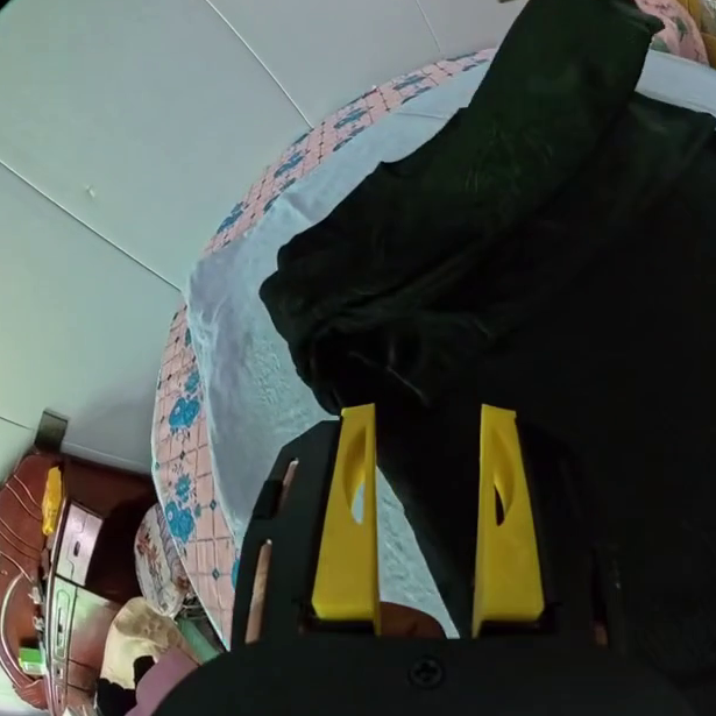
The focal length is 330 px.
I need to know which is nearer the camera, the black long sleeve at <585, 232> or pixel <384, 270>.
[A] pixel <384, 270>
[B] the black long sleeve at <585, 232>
B

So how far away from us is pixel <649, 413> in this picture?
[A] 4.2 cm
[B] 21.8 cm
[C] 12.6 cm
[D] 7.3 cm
B

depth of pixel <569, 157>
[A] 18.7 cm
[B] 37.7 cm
B

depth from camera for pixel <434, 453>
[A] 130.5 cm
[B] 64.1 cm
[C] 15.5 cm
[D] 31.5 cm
D

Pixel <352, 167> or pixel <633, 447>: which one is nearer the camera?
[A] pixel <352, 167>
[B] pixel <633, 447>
B

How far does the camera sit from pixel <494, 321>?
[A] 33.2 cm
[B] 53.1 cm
A

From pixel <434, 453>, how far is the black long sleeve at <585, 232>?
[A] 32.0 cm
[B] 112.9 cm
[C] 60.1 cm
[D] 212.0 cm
A

